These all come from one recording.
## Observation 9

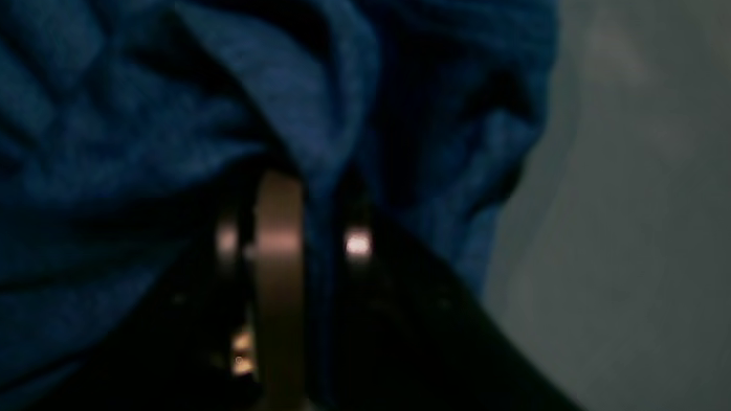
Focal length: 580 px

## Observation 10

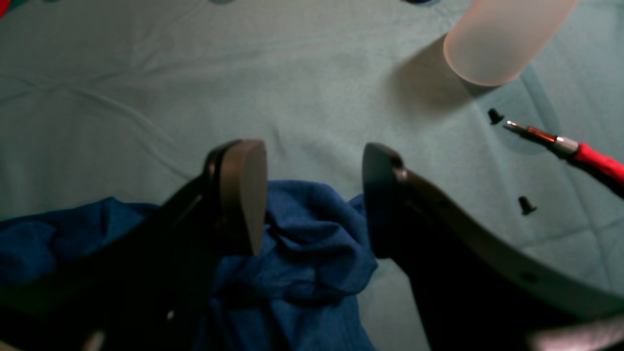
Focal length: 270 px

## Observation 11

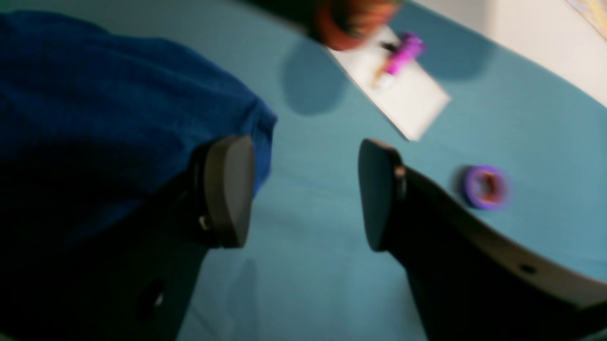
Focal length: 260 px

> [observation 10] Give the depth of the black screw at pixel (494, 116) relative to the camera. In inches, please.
approximately 9.9 inches
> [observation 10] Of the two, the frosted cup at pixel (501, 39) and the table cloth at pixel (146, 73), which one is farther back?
the table cloth
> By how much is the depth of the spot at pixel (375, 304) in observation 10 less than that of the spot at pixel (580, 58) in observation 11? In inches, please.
7.0 inches
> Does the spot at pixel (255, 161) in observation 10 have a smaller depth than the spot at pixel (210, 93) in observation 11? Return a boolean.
true
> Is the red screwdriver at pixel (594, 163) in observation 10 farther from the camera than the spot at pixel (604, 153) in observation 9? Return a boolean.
true
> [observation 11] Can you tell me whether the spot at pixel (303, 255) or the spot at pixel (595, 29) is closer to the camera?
the spot at pixel (303, 255)
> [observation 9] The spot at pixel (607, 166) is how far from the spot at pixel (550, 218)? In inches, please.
approximately 0.5 inches
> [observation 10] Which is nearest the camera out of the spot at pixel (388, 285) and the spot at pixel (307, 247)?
the spot at pixel (307, 247)
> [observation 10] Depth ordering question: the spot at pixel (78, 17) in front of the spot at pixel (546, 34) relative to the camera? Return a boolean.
false
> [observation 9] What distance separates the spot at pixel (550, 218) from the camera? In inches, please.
approximately 4.2 inches
